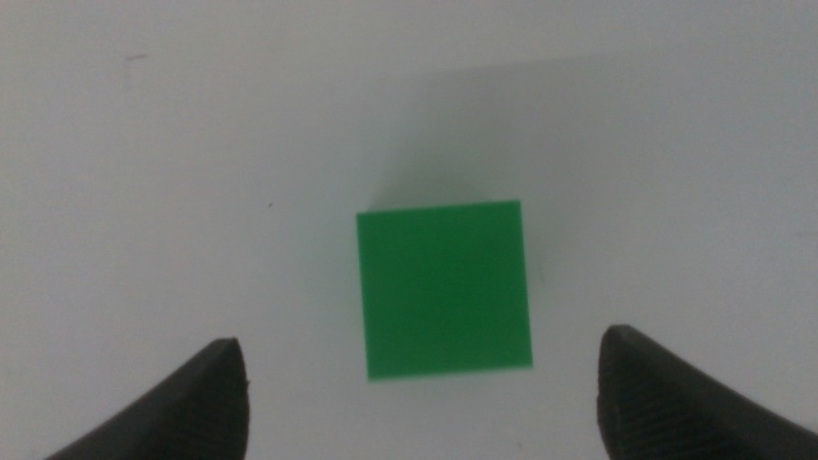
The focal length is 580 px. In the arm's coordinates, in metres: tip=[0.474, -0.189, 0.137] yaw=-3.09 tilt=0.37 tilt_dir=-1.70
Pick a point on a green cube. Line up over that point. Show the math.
Green cube: at (441, 253)
Where the gripper would land: (412, 336)
Error right in the picture ≈ 0.009 m
Error up in the picture ≈ 0.025 m
Picture right, in the arm's axes = (cos(yaw), sin(yaw)) = (cos(-3.09), sin(-3.09)) = (-0.999, -0.052)
Picture up, in the arm's axes = (-sin(yaw), cos(yaw)) = (0.052, -0.999)
Move = error right × picture right + error up × picture up = 0.009 × (-0.999, -0.052) + 0.025 × (0.052, -0.999) = (-0.008, -0.025) m
New position = tip + move = (0.474, -0.189) + (-0.008, -0.025) = (0.466, -0.214) m
Distance to move = √((-0.008)² + (-0.025)²) = 0.026 m
Lined up to begin with (within 0.02 m)? 0.026 ≥ 0.02, so no
